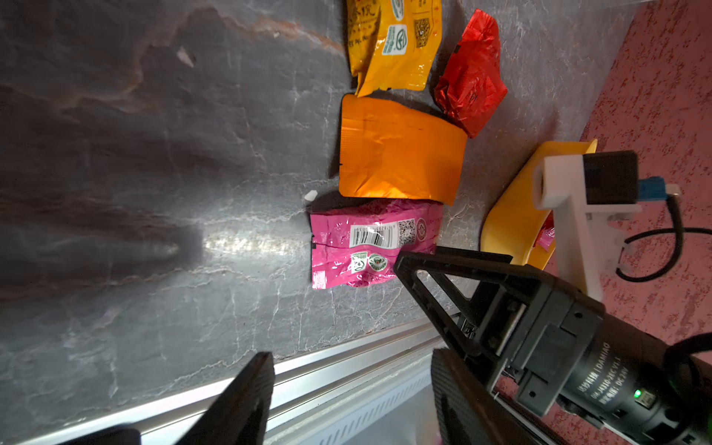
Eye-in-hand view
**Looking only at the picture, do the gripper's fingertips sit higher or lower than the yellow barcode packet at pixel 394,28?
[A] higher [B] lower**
[B] lower

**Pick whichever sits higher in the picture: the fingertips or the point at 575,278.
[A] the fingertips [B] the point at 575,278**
[B] the point at 575,278

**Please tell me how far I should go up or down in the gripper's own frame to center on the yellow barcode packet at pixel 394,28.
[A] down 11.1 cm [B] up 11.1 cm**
[B] up 11.1 cm

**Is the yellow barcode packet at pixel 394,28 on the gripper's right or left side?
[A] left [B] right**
[B] right

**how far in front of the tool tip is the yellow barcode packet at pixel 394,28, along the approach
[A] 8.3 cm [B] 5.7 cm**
[A] 8.3 cm

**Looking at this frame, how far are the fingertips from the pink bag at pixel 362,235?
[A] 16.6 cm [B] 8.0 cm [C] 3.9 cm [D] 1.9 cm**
[B] 8.0 cm

